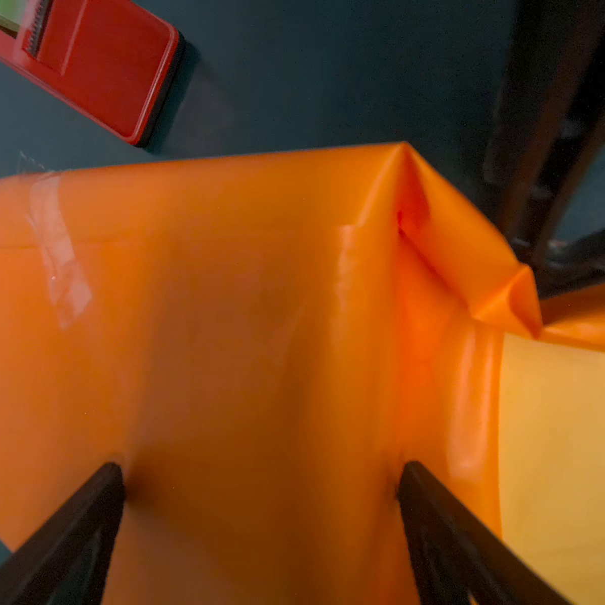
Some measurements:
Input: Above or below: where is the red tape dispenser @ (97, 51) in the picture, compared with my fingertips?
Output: above
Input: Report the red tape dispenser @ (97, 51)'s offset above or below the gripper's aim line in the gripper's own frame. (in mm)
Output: 112 mm up
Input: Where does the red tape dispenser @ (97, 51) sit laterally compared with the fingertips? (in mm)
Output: 75 mm to the left
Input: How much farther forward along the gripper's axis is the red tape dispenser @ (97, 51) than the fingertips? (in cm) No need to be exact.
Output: 13 cm
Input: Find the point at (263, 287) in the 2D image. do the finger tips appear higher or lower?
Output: lower
